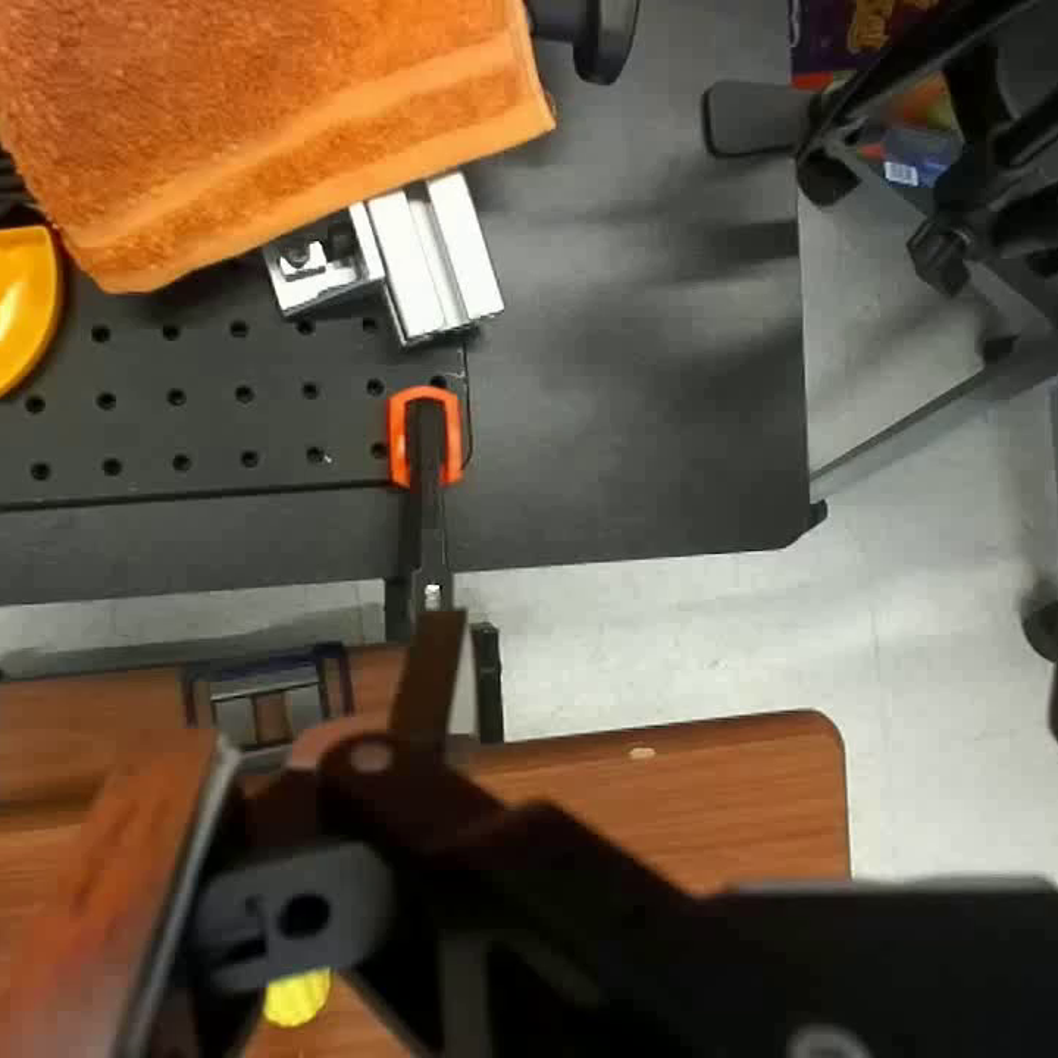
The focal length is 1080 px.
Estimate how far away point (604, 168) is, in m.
0.468
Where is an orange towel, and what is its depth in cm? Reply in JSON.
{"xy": [268, 134], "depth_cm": 36.8}
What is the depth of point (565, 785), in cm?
45.3
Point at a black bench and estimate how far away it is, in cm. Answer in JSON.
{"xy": [634, 440], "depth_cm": 47.5}
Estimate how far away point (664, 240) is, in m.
0.475
